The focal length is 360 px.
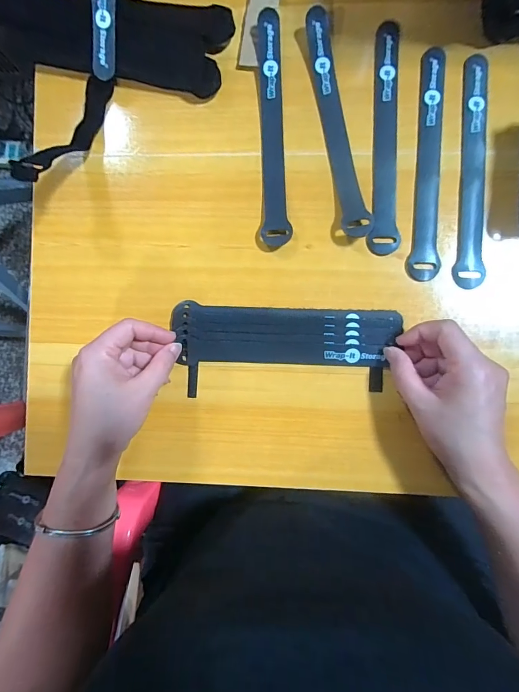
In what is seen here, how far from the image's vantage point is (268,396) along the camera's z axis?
1.054ft

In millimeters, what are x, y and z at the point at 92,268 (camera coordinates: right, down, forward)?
(-155, -72, 333)

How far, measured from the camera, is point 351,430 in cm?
31.5

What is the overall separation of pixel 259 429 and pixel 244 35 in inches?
14.61

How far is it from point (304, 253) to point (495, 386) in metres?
0.183

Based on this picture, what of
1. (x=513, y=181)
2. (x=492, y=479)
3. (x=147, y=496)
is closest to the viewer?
(x=492, y=479)

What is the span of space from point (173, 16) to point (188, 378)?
33.1 centimetres

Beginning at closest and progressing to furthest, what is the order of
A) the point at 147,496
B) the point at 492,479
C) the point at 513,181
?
the point at 492,479 < the point at 513,181 < the point at 147,496

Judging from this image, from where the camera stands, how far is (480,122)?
32.4cm

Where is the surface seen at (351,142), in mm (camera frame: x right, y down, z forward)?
(84, -187, 329)

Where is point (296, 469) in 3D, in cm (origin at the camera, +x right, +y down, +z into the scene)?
(3.3, 11.1, 32.3)

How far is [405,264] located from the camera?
0.318 m

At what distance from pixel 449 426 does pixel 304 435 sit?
0.385ft

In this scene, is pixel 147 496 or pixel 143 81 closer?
pixel 143 81

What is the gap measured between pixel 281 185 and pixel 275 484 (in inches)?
10.75

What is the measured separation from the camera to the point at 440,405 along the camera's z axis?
0.261m

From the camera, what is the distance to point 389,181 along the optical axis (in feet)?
1.055

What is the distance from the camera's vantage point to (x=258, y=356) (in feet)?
1.054

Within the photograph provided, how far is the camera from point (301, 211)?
327 mm

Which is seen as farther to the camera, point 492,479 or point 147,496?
point 147,496

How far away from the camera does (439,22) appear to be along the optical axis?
1.108ft

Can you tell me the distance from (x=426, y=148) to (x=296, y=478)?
32.0 centimetres

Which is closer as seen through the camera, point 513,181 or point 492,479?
point 492,479
